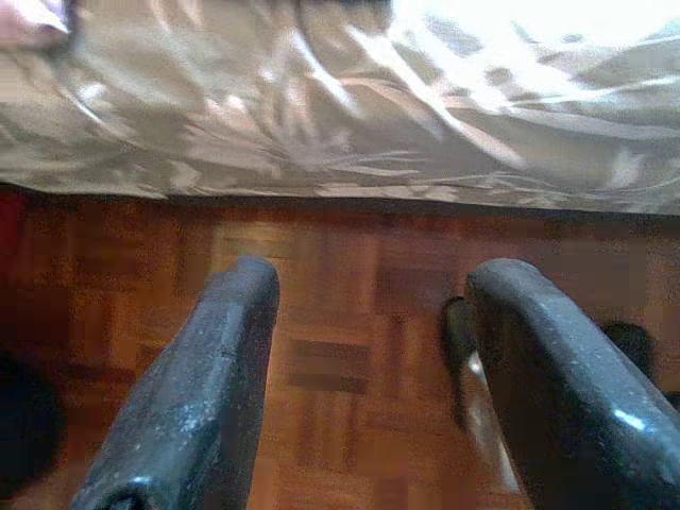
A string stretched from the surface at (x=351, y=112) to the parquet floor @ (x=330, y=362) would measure 46.5 cm.
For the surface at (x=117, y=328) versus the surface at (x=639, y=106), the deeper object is the surface at (x=117, y=328).
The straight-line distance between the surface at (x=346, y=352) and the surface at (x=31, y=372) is 62.2 cm.
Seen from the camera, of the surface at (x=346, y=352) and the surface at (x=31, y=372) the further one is the surface at (x=31, y=372).
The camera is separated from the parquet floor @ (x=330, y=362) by 67.8 cm.
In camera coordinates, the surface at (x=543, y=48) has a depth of 26.7 cm.
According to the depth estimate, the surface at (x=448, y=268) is 66.7 cm from the camera.
